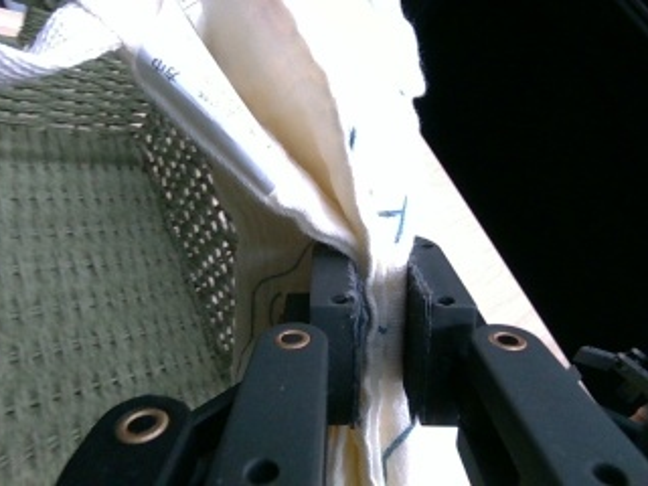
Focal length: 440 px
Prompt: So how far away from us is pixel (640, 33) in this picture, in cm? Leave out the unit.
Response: 102.4

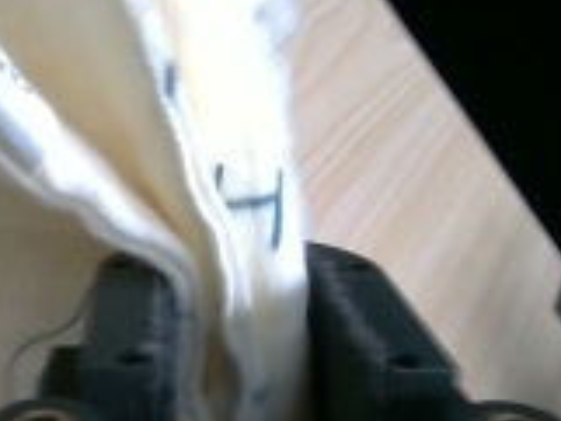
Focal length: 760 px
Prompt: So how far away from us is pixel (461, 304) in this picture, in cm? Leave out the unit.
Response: 32.7

